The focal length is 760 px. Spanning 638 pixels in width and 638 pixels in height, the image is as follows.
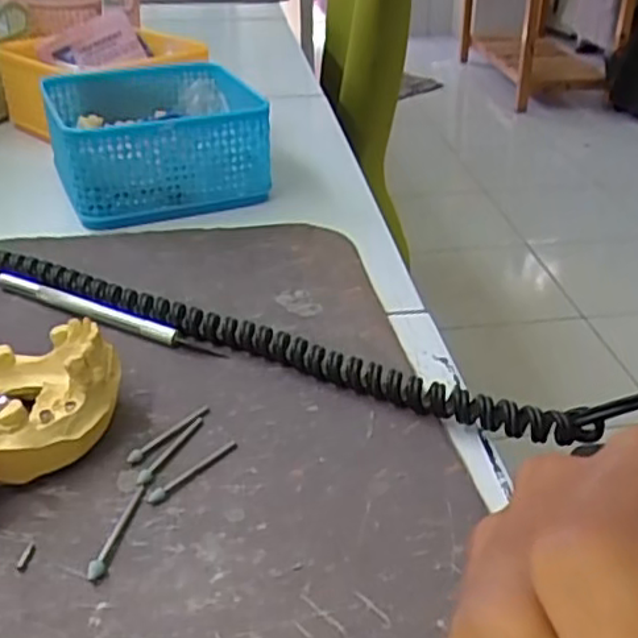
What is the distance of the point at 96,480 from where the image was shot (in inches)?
11.19

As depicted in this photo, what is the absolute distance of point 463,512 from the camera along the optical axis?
0.880 feet

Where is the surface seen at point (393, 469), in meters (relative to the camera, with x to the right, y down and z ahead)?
(0.028, 0.057, 0.286)

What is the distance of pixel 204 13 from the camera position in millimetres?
1093

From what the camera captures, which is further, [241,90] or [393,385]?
[241,90]

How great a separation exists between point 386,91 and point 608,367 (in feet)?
3.581

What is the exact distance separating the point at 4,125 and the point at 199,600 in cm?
52.6

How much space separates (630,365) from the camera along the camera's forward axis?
188.7 centimetres

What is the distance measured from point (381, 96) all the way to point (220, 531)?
0.925 meters

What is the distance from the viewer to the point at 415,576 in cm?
24.6

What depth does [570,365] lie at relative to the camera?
6.119 ft

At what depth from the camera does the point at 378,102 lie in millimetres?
1095

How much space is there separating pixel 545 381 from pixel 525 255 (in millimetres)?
705

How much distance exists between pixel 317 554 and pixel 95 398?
10.3 cm

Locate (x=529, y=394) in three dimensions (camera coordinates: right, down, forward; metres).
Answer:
(0.512, 0.185, 1.845)

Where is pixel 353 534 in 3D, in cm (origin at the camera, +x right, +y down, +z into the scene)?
(1.2, 7.3, 26.0)

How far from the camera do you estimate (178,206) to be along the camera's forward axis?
484 mm

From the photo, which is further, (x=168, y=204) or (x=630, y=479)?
(x=168, y=204)

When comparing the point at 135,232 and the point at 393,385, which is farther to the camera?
the point at 135,232

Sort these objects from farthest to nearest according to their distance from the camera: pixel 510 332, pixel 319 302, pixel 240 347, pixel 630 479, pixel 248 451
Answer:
pixel 510 332 → pixel 319 302 → pixel 240 347 → pixel 248 451 → pixel 630 479

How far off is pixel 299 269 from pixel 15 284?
0.150 metres

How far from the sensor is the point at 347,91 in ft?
3.318

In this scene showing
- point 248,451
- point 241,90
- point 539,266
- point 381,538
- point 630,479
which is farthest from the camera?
point 539,266
